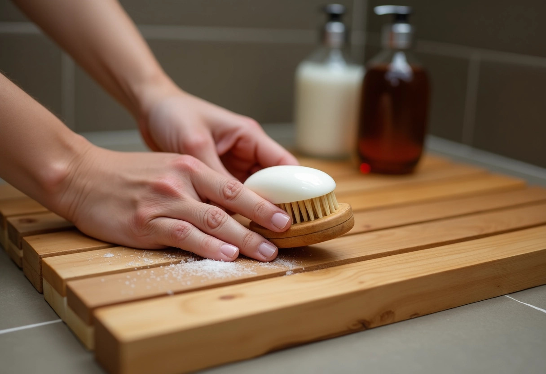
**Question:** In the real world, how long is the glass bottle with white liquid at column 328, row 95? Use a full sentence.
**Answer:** The actual length of the glass bottle with white liquid at column 328, row 95 is close to 0.179 m.

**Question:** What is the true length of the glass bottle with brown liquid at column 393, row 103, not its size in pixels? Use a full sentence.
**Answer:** Judging from the image, the glass bottle with brown liquid at column 393, row 103 is about 0.183 m long.

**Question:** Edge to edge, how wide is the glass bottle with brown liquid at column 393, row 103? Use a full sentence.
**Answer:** Width-wise, the glass bottle with brown liquid at column 393, row 103 comes in at 0.072 m.

